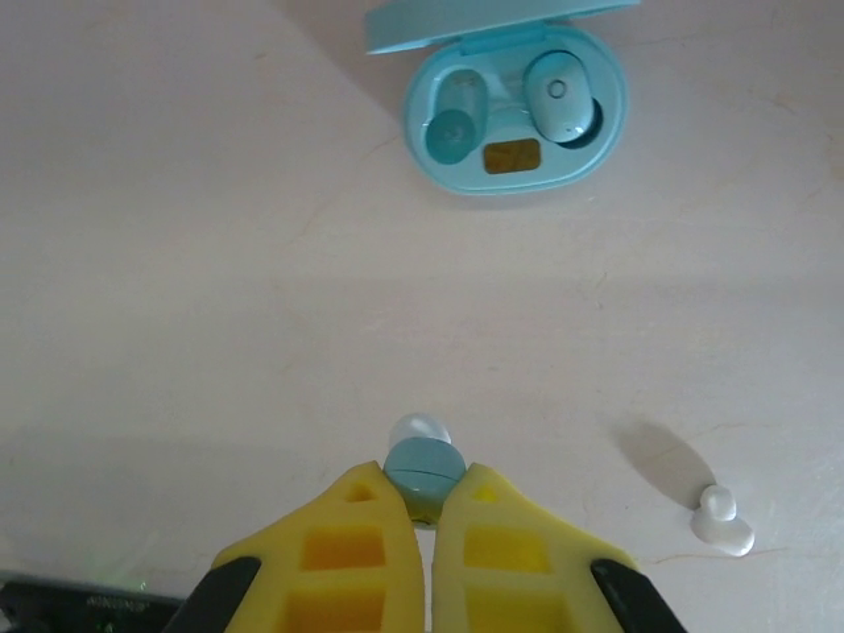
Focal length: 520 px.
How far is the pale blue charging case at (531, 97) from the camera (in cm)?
13.4
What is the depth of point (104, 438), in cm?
26.0
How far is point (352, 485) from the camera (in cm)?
8.4
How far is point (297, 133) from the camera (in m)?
0.169
